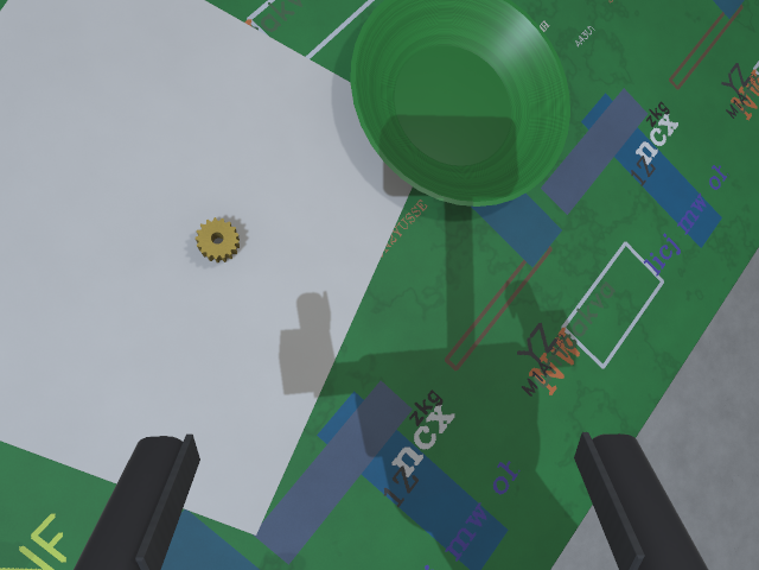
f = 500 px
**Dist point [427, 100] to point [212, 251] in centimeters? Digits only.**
17.1

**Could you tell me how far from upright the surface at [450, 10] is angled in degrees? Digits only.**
54

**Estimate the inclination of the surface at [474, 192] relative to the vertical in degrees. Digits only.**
53

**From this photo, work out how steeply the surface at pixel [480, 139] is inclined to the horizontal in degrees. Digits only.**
0

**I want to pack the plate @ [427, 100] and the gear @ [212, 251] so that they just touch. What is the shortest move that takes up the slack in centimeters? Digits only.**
9.2

